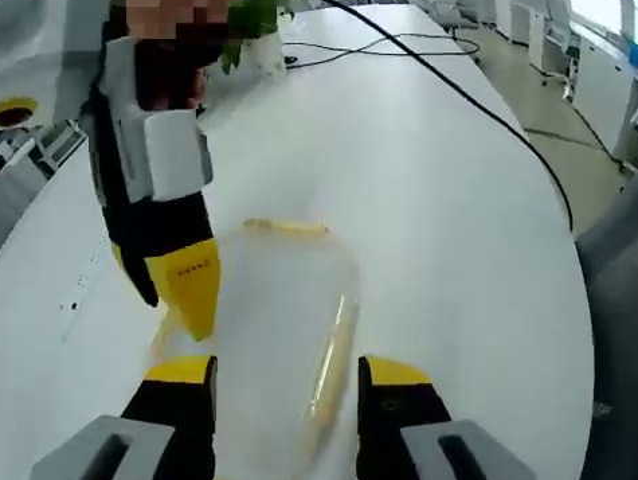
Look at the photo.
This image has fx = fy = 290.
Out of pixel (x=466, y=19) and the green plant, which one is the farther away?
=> pixel (x=466, y=19)
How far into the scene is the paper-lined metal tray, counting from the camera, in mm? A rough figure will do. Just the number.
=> Can't see any paper-lined metal tray
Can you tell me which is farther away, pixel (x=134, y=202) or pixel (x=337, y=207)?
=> pixel (x=337, y=207)
